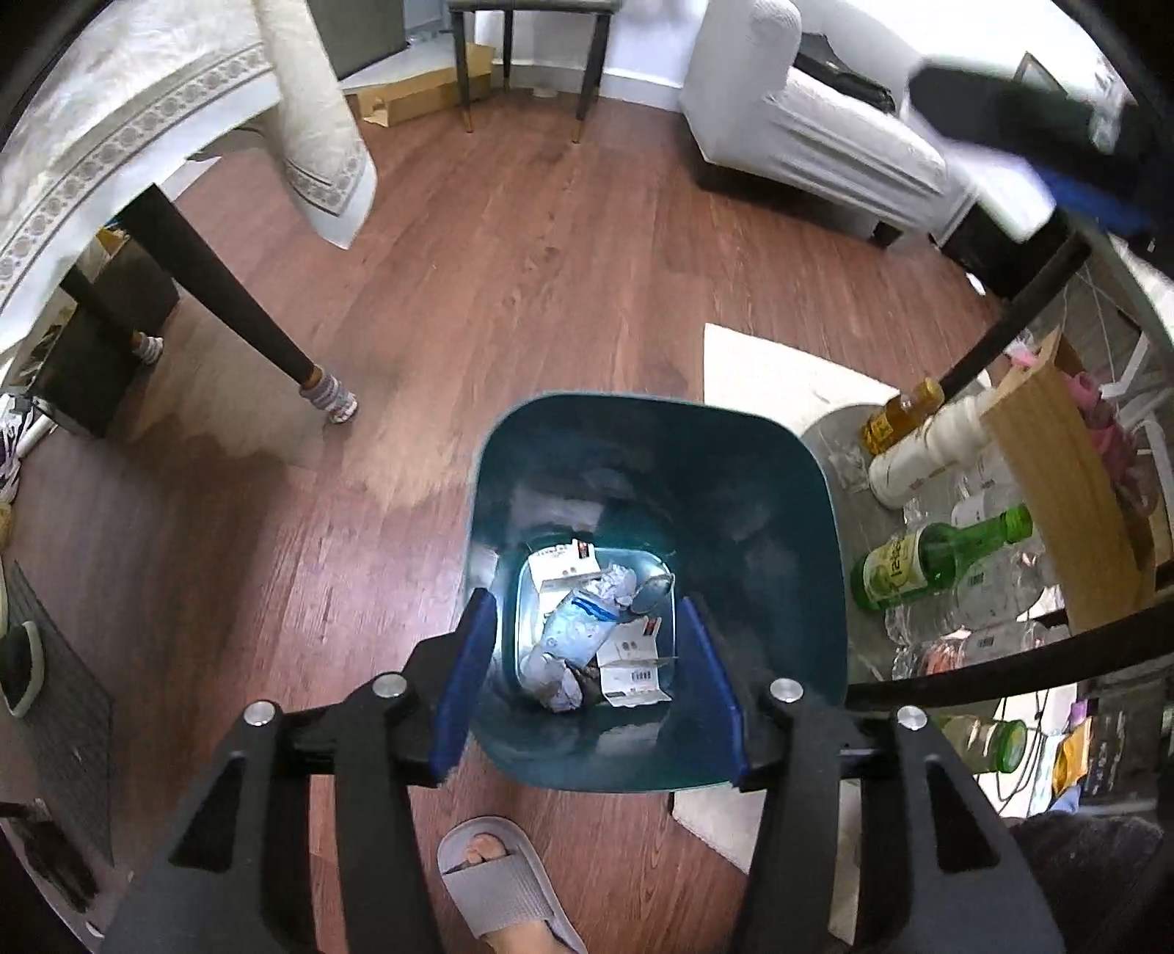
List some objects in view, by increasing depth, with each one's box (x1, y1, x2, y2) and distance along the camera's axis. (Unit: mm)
1. green glass bottle: [850, 504, 1033, 613], 302 mm
2. white plastic bottle: [869, 391, 993, 509], 313 mm
3. dark green trash bin: [466, 394, 846, 792], 366 mm
4. amber glass bottle: [861, 378, 944, 456], 401 mm
5. crumpled plastic wrapper: [519, 647, 583, 713], 425 mm
6. crumpled plastic wrapper: [579, 564, 638, 608], 448 mm

